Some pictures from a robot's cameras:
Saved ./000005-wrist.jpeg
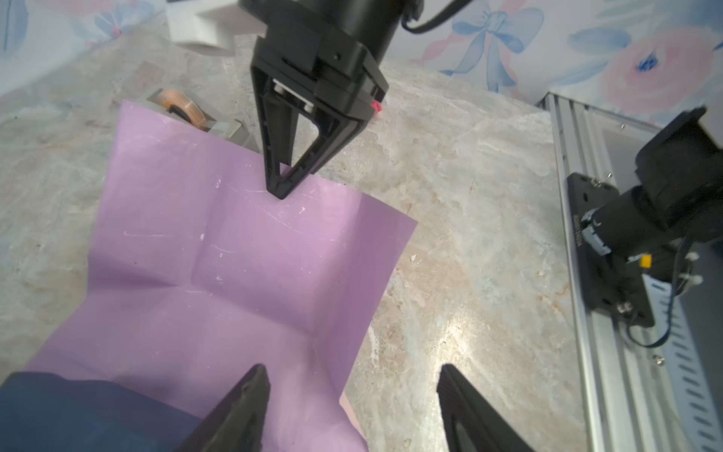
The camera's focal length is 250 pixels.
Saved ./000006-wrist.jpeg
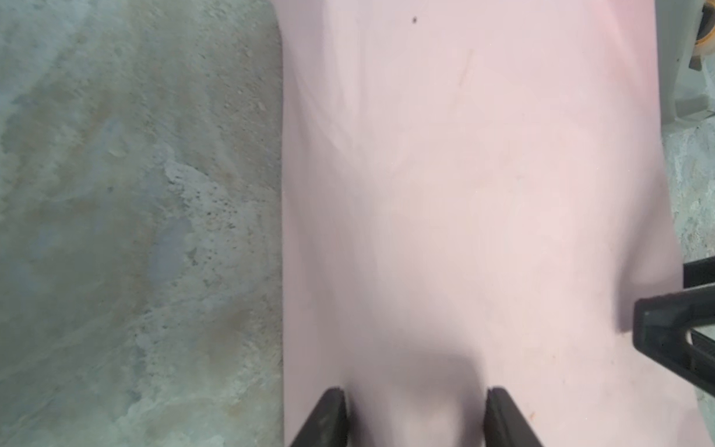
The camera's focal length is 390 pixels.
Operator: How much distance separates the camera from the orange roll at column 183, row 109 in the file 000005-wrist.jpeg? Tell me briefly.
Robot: The camera is 270 mm from the orange roll at column 183, row 109 in the file 000005-wrist.jpeg.
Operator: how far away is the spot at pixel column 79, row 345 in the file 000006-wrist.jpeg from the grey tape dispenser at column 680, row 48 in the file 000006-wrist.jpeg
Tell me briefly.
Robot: Close to 366 mm.
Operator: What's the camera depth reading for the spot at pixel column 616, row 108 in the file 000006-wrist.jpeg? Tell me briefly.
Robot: 128 mm from the camera.
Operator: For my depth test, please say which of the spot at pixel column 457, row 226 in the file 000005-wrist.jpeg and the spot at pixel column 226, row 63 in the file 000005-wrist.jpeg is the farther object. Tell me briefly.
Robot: The spot at pixel column 226, row 63 in the file 000005-wrist.jpeg, it's more distant.
